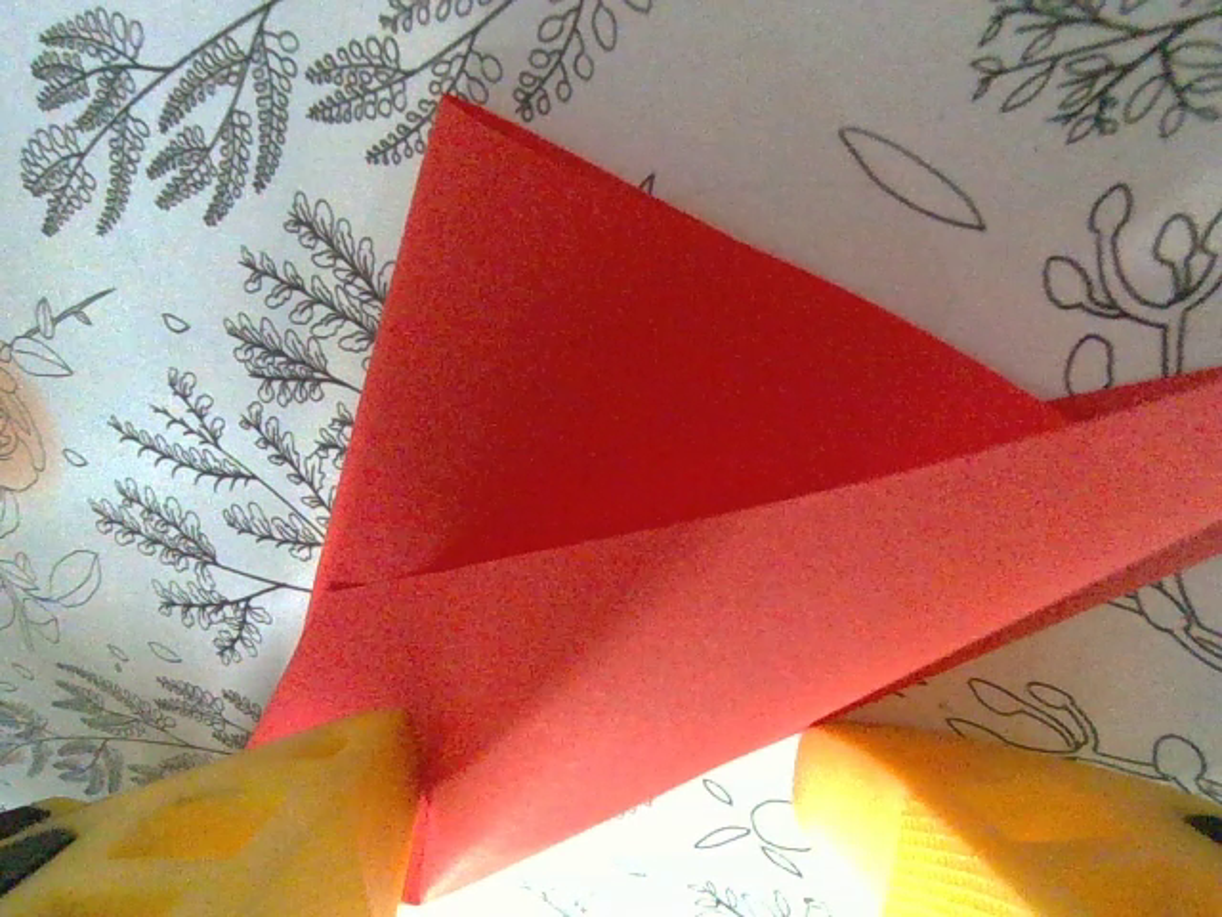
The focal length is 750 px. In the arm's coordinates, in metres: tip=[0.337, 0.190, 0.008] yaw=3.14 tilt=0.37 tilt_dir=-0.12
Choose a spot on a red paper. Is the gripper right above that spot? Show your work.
Red paper: at (778, 505)
Where the gripper would land: (626, 742)
Gap right in the image ≈ 0.016 m
Gap up in the image ≈ 0.035 m
Image right, in the arm's axes = (cos(yaw), sin(yaw)) = (cos(3.14), sin(3.14)) = (-1.000, 0.002)
Image up, in the arm's axes = (-sin(yaw), cos(yaw)) = (-0.002, -1.000)
Move = gap right * image right + gap up * image up = 0.016 * (-1.000, 0.002) + 0.035 * (-0.002, -1.000) = (-0.016, -0.035) m
Goal = tip + move = (0.337, 0.190) + (-0.016, -0.035) = (0.321, 0.155) m
Length of the move = sqrt((-0.016)^2 + (-0.035)^2) = 0.038 m
Lined up (within 0.02 m)? 0.038 >= 0.02, so no
